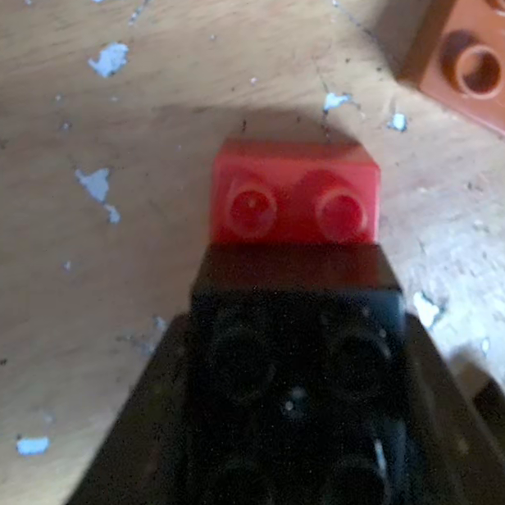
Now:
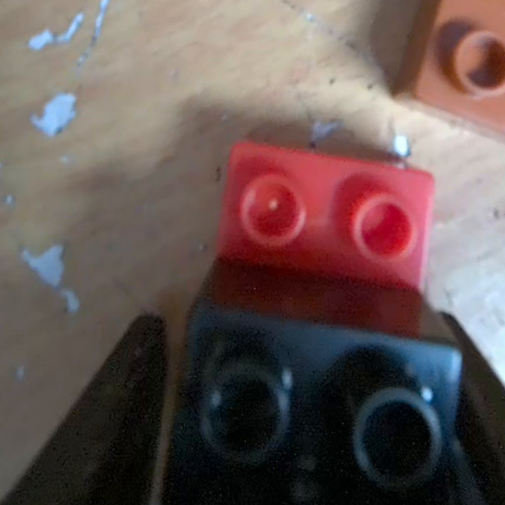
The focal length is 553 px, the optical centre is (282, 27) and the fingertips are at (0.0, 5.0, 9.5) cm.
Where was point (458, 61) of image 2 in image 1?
[458, 66]
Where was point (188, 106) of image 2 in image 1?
[223, 68]
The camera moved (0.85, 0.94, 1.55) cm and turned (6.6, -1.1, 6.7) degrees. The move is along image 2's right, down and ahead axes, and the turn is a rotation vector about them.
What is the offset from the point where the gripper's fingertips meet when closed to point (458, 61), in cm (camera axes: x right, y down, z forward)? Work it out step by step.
Same point in image 1: (458, 66)
Lens distortion: small
Without the rotation = (458, 66) rotated by (-6.6, 1.1, -6.7) degrees = (479, 109)
Shift in y = 109 - 61 = 48 px
Pixels from centre = 109 - 27 = 82 px
Depth = (focal length * move down - pixels from centre * move ahead) / shift = (553 * 0.94 - 82 * 1.55) / 48 = (519.82 - 127.1) / 48 = 392.72 / 48 = 8.2 cm
Right of the camera = (x - centre x) * depth / focal length = (458 - 282) * 8.2 / 553 = 2.6 cm
Down from the camera = (y - centre y) * depth / focal length = (61 - 27) * 8.2 / 553 = 0.5 cm
Offset = (right, down, depth) - fingertips = (2.6, 0.5, 8.2) - (0.0, 5.0, 9.5) = (2.6, -4.5, -1.3) cm
If I closed now, would that point be between the fingertips? no
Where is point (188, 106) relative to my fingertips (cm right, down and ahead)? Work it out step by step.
Same point in image 1: (223, 68)
Lens distortion: small
Without the rotation = (223, 68) rotated by (-6.6, 1.1, -6.7) degrees = (242, 139)
Shift in x = 242 - 188 = 54 px
Pixels from centre = 242 - 282 = -40 px
Depth = (focal length * move right - pixels from centre * move ahead) / shift = (553 * 0.85 - (-40) * 1.55) / 54 = (470.05 - (-62)) / 54 = 532.05 / 54 = 9.9 cm
Right of the camera = (x - centre x) * depth / focal length = (188 - 282) * 9.9 / 553 = -1.7 cm
Down from the camera = (y - centre y) * depth / focal length = (106 - 27) * 9.9 / 553 = 1.4 cm
Offset = (right, down, depth) - fingertips = (-1.7, 1.4, 9.9) - (0.0, 5.0, 9.5) = (-1.7, -3.6, 0.4) cm
If I closed now, would that point be between the fingertips? no
